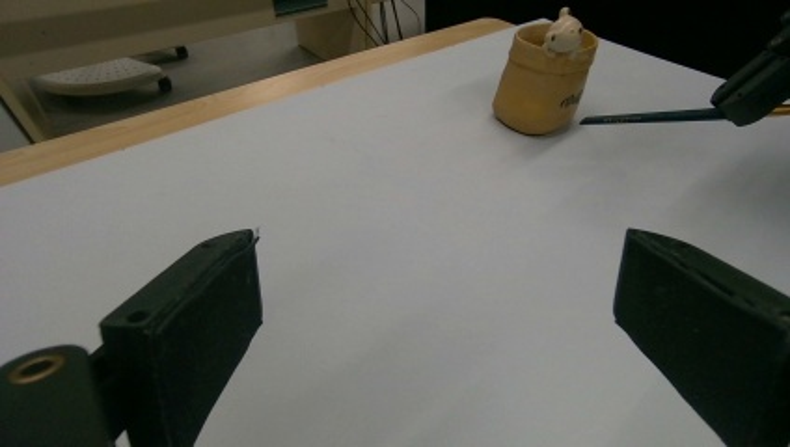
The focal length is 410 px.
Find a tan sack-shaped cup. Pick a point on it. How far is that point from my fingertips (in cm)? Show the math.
Where the fingertips would meet: at (430, 250), depth ≈ 11.4 cm
Tan sack-shaped cup: at (544, 75), depth ≈ 33.9 cm
Ahead = object depth − fingertip depth = 33.9 − 11.4 = 22.5 cm
Right of the fingertips ≈ 11.6 cm
Down from the fingertips ≈ -13.2 cm
Total distance = √(ahead² + right² + down²) = √(22.5² + 11.6² + (-13.2)²) = 28.5 cm
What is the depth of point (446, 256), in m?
0.268
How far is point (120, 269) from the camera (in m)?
0.253
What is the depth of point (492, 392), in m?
0.203
